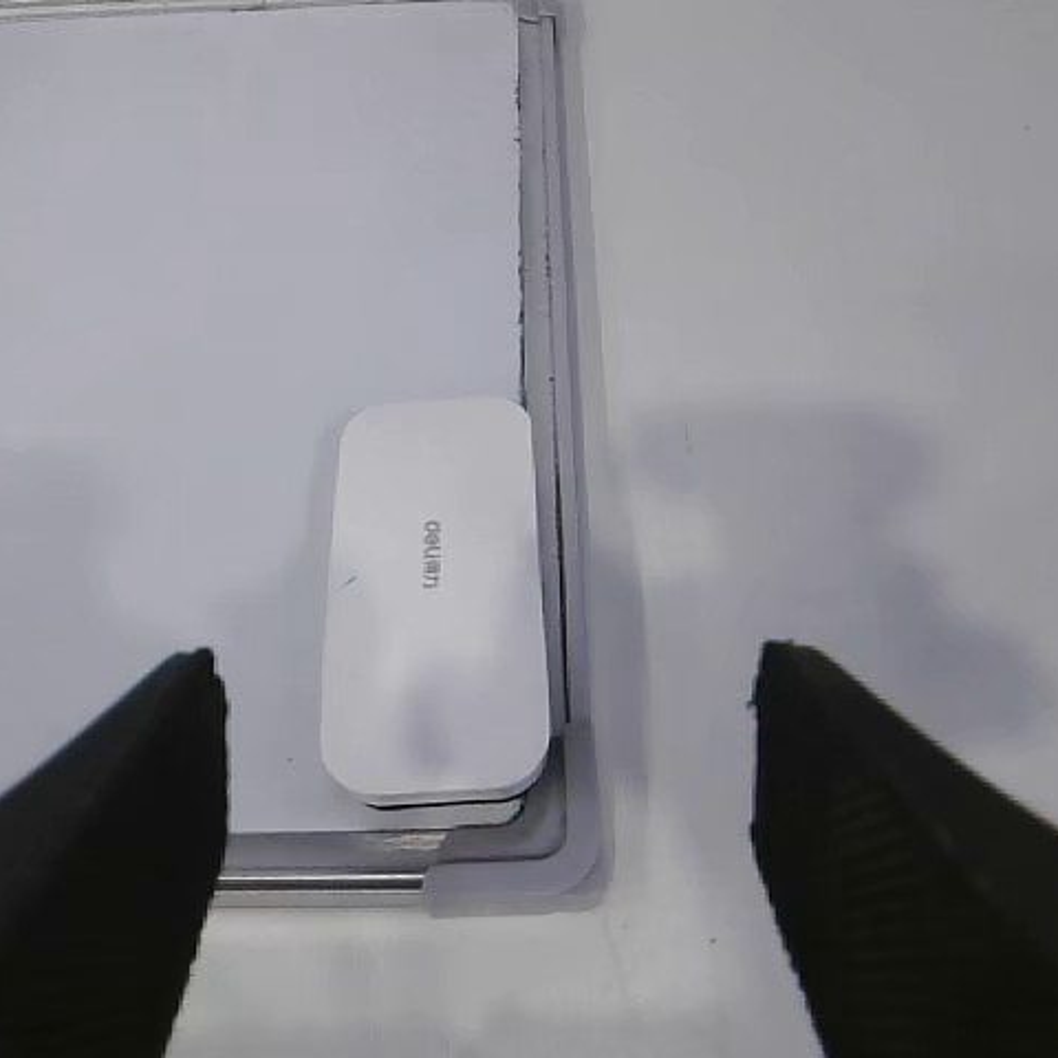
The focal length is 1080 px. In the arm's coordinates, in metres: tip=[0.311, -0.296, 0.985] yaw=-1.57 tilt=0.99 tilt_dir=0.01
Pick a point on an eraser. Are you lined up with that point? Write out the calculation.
Eraser: at (435, 622)
Where the gripper would land if lowered straight down: (482, 981)
Offset right in the image ≈ -0.012 m
Offset up in the image ≈ 0.085 m
Image right, in the arm's axes = (cos(yaw), sin(yaw)) = (cos(-1.57), sin(-1.57)) = (0.001, -1.000)
Image up, in the arm's axes = (-sin(yaw), cos(yaw)) = (1.000, 0.001)
Move = offset right × image right + offset up × image up = -0.012 × (0.001, -1.000) + 0.085 × (1.000, 0.001) = (0.085, 0.012) m
Goal = tip + move = (0.311, -0.296) + (0.085, 0.012) = (0.396, -0.284) m
Distance to move = √(0.085² + 0.012²) = 0.086 m
Lined up (within 0.02 m)? 0.086 ≥ 0.02, so no
